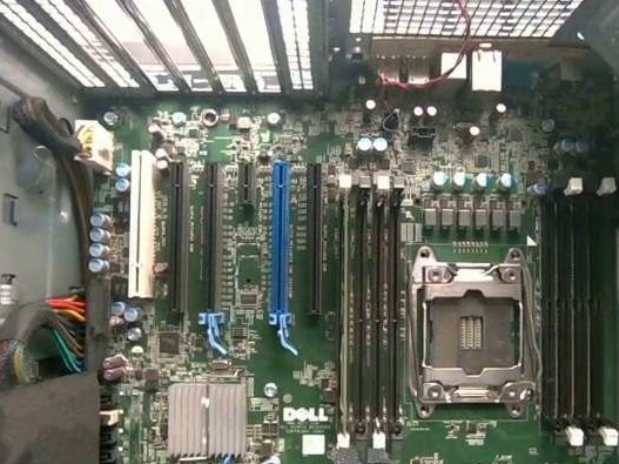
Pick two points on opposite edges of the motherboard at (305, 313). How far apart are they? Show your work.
True size ≈ 30.3 cm
Edge pixels: (111, 319), (612, 304)
Size in pixels = √((612 − 111)² + (319 − 304)²) = 501 px
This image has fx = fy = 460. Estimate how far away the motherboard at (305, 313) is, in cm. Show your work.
Distance from the camera = focal length × true size ÷ size in pixels = 460 × 30.3 ÷ 501 = 27.8 cm
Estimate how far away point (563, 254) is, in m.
0.283
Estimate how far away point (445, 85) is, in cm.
26.9
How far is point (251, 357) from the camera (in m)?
0.280
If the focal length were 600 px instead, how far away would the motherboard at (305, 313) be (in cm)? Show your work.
Distance from the camera = focal length × true size ÷ size in pixels = 600 × 30.3 ÷ 501 = 36.3 cm
